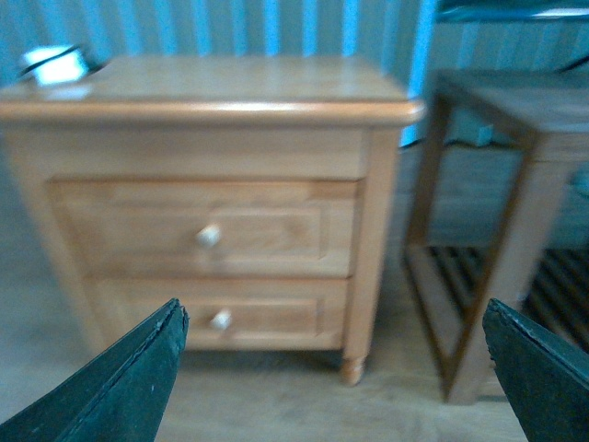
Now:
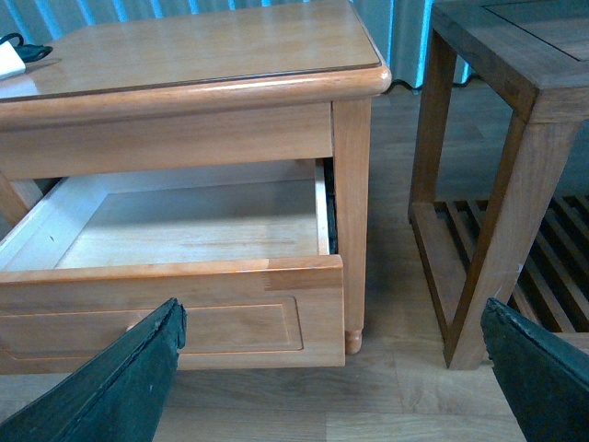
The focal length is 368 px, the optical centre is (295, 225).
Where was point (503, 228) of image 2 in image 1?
[506, 257]
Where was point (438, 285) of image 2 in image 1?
[434, 322]
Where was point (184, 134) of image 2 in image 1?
[229, 147]
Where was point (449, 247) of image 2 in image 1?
[443, 287]
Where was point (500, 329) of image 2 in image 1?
on the gripper
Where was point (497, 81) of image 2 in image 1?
[500, 128]
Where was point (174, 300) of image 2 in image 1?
on the gripper
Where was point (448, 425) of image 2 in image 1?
out of view
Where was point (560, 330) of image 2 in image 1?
hidden
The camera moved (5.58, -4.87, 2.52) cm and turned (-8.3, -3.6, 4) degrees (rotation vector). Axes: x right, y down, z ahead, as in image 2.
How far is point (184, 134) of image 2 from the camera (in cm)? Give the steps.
Match in image 1: (229, 147)
Lens distortion: small
With the camera's turn undone = (229, 147) rotated by (8.3, 3.6, -4) degrees = (243, 94)
Shift in x = 243 - 184 = 59 px
Pixels from centre = 243 - 295 = -52 px
Depth = (focal length × move right - pixels from centre × move ahead) / shift = (368 × 5.58 - (-52) × 2.52) / 59 = (2053.44 - (-131.04)) / 59 = 2184.48 / 59 = 37.0 cm
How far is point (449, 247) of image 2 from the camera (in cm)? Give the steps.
Match in image 1: (443, 287)
Lens distortion: small
With the camera's turn undone = (443, 287) rotated by (8.3, 3.6, -4) degrees = (471, 223)
Shift in y = 223 - 247 = -24 px
Pixels from centre = 223 - 225 = -2 px
Depth = (focal length × move down - pixels from centre × move ahead) / shift = (368 × (-4.87) - (-2) × 2.52) / (-24) = (-1792.16 - (-5.04)) / (-24) = -1787.12 / (-24) = 74.5 cm
